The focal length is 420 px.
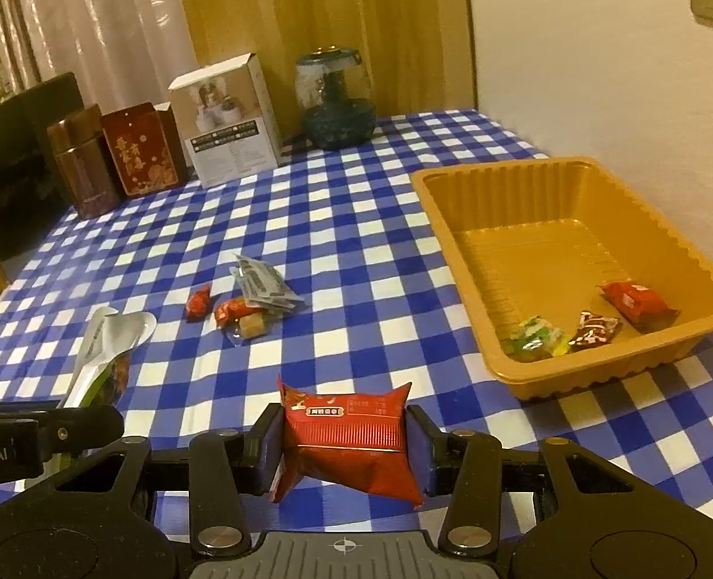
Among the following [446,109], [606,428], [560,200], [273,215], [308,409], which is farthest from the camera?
[446,109]

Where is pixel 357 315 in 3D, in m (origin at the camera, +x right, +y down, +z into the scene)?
(0.001, 0.022, 0.366)

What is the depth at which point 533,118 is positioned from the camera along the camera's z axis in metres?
0.590

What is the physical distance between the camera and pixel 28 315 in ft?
1.488

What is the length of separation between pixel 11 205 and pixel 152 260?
70.1cm

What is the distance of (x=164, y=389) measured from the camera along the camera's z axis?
0.332m

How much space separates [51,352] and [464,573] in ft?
1.629

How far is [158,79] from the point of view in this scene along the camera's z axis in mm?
1386

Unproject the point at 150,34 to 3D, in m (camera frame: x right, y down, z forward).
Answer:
(-0.764, -0.981, 1.261)

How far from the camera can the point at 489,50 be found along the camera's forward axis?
658mm

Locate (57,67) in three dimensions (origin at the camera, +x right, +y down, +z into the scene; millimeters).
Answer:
(-1173, -909, 1213)

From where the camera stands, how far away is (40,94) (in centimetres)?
72.4

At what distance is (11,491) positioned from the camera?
24.4cm

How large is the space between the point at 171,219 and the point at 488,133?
0.533 metres

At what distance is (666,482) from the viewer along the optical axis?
19.5cm

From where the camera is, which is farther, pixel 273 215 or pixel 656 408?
pixel 273 215

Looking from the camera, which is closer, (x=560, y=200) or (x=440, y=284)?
(x=440, y=284)

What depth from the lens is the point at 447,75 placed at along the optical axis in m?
0.744

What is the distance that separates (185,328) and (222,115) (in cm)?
37.4

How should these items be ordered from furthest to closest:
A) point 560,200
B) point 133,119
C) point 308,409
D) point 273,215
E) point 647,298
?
point 133,119 → point 273,215 → point 560,200 → point 647,298 → point 308,409

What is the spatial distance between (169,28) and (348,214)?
4.395ft

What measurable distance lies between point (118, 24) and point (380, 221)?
1488mm

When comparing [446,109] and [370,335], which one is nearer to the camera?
[370,335]
